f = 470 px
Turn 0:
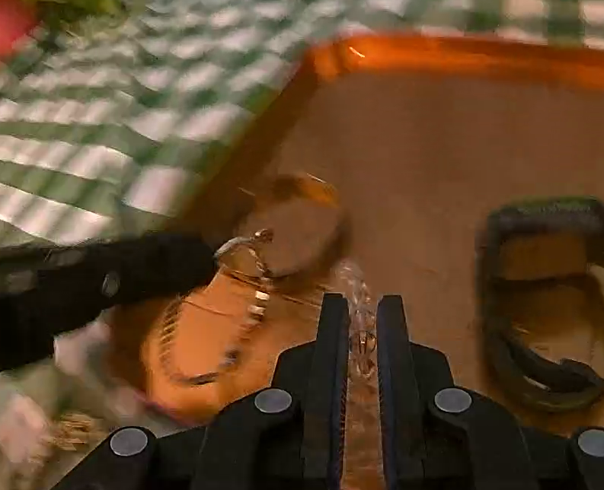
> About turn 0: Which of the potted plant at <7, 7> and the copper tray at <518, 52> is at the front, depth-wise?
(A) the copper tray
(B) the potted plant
(A) the copper tray
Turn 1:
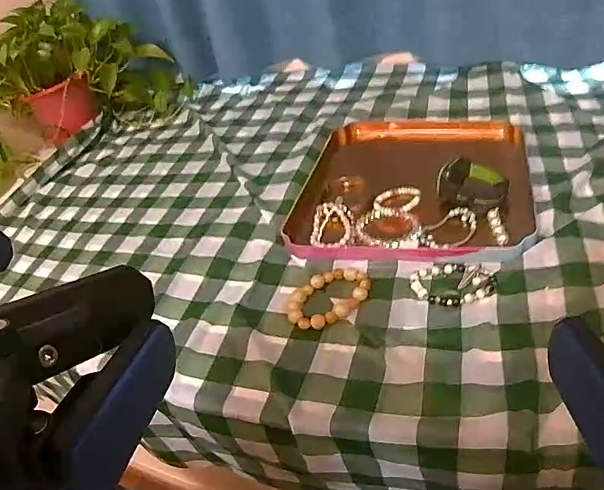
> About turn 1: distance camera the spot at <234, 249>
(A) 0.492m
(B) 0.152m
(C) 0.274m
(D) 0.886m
(A) 0.492m
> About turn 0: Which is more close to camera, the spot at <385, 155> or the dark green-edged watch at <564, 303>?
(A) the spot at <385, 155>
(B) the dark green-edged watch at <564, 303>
(B) the dark green-edged watch at <564, 303>
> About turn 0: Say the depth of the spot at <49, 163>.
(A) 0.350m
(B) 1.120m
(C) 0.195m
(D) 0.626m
(A) 0.350m
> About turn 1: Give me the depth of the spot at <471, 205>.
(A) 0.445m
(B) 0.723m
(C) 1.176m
(A) 0.445m
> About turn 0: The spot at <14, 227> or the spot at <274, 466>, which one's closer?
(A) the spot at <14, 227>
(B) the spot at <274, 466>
(B) the spot at <274, 466>
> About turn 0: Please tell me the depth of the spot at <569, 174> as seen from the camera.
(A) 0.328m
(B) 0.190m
(B) 0.190m
